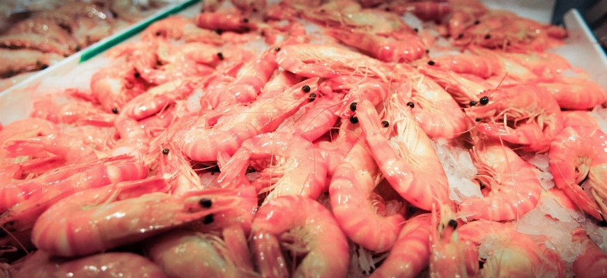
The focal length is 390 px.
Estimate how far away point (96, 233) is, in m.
0.211
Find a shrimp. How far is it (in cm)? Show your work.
Location: (123, 212)
Edges: (33, 233), (235, 195)
Span in the image = √((235 - 33)² + (233 - 195)²) = 206 px
Real span ≈ 11.5 cm
Depth = focal length × real span / span in the image = 390 × 11.5 / 206 = 21.8 cm
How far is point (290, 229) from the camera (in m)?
0.240
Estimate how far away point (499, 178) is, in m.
0.306
